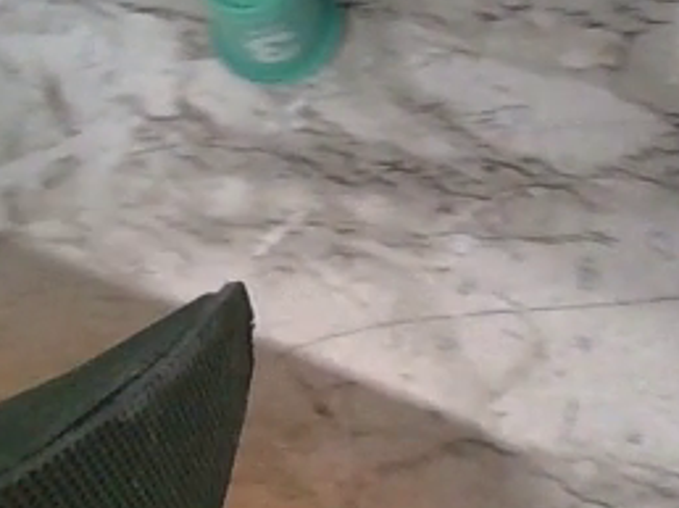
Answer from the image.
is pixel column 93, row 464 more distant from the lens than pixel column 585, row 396 no
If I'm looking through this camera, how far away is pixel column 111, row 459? Maybe 106 mm.
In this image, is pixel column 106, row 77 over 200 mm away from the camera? yes
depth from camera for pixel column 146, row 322 Close to 304 mm.
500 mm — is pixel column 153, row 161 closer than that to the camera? yes
